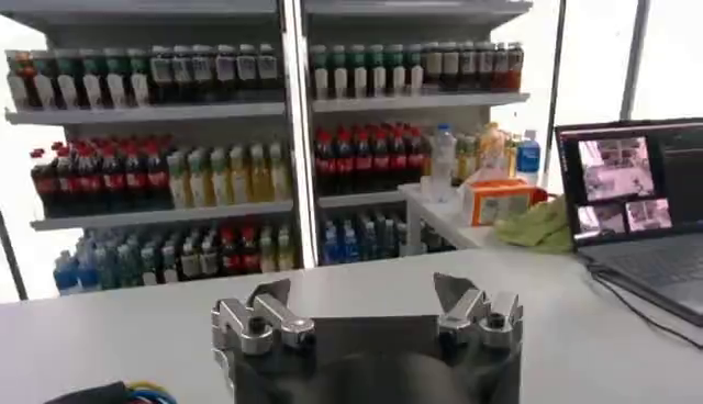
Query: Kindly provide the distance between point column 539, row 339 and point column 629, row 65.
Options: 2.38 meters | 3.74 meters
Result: 2.38 meters
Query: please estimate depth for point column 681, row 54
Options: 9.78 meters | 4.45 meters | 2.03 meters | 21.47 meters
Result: 2.03 meters
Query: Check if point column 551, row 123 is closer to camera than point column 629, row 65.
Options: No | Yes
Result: Yes
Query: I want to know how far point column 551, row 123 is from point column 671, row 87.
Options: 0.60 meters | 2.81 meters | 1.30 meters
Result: 1.30 meters
